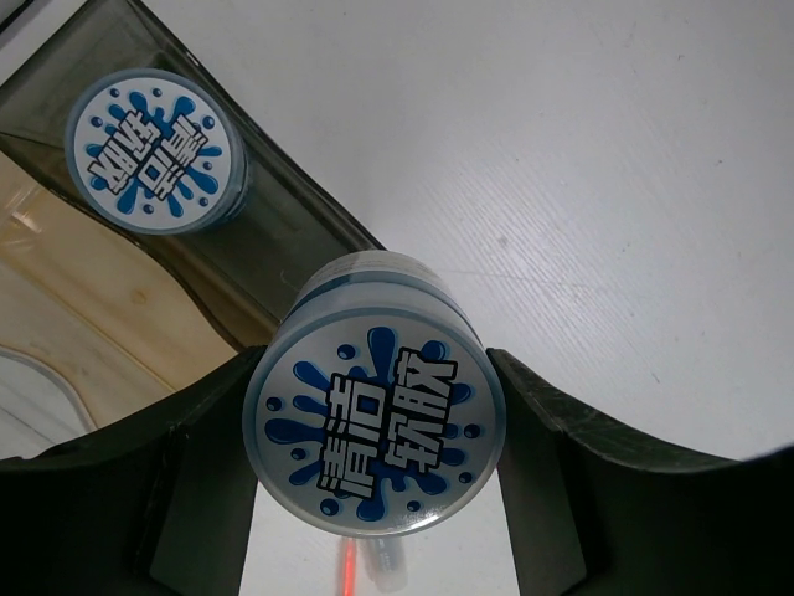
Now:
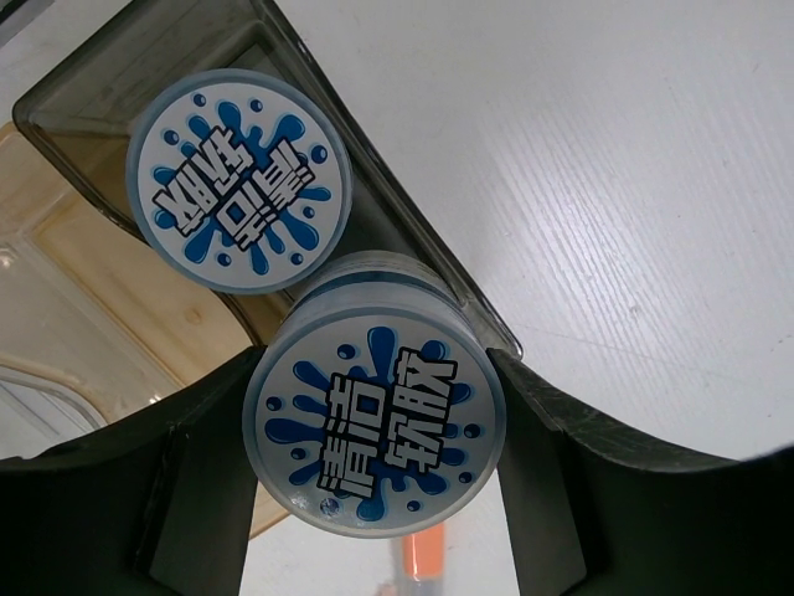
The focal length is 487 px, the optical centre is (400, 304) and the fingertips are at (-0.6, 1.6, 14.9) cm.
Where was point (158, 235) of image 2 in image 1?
[95, 196]
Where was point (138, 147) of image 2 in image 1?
[72, 131]
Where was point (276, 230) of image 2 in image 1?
[184, 182]
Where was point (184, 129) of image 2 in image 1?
[105, 115]
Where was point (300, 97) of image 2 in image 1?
[189, 84]
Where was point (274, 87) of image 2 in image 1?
[169, 78]
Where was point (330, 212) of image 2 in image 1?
[223, 164]
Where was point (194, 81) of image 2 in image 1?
[108, 79]
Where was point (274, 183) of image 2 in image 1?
[178, 147]
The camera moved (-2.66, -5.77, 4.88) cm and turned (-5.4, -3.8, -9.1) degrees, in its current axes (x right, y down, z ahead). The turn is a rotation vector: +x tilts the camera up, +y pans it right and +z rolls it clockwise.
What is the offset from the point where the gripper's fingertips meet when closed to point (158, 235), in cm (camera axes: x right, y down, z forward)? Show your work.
Match in image 1: (95, 196)
Lens distortion: small
Corrected for the turn = (95, 196) rotated by (5.4, 3.8, 9.1) degrees = (154, 107)
Parallax in y = 107 - 235 = -128 px
Pixels from centre = 107 - 304 = -197 px
Depth = (focal length * move down - pixels from centre * move ahead) / parallax = (487 * (-5.77) - (-197) * 4.88) / (-128) = (-2809.99 - (-961.36)) / (-128) = -1848.63 / (-128) = 14.4 cm
Right of the camera = (x - centre x) * depth / focal length = (158 - 400) * 14.4 / 487 = -7.2 cm
Down from the camera = (y - centre y) * depth / focal length = (235 - 304) * 14.4 / 487 = -2.0 cm
From the fingertips = (right, down, depth) - fingertips = (-7.2, -2.0, 14.4) - (-0.6, 1.6, 14.9) = (-6.6, -3.6, -0.5) cm
Between the fingers? no
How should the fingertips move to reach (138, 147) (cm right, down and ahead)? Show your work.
Match in image 1: (72, 131)
Lens distortion: small
Corrected for the turn = (72, 131) rotated by (5.4, 3.8, 9.1) degrees = (139, 37)
Parallax in y = 37 - 147 = -110 px
Pixels from centre = 37 - 304 = -267 px
Depth = (focal length * move down - pixels from centre * move ahead) / parallax = (487 * (-5.77) - (-267) * 4.88) / (-110) = (-2809.99 - (-1302.96)) / (-110) = -1507.03 / (-110) = 13.7 cm
Right of the camera: about -7.5 cm
Down from the camera: about -4.5 cm
From the fingertips = (right, down, depth) - fingertips = (-7.5, -4.5, 13.7) - (-0.6, 1.6, 14.9) = (-6.9, -6.1, -1.2) cm
Between the fingers? no
